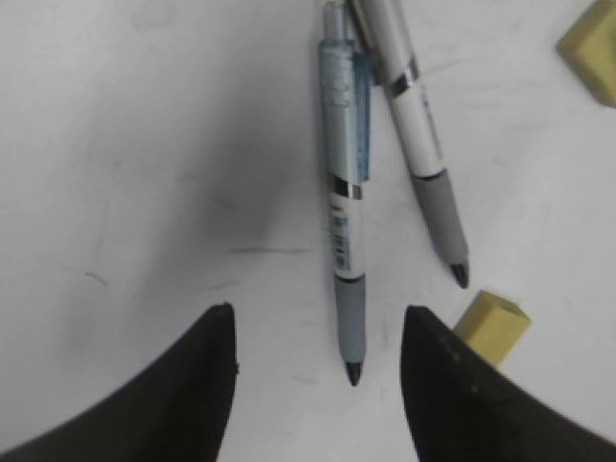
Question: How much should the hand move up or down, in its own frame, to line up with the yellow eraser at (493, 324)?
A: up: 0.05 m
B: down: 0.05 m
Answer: B

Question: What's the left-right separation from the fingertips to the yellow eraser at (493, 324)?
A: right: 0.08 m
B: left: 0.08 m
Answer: A

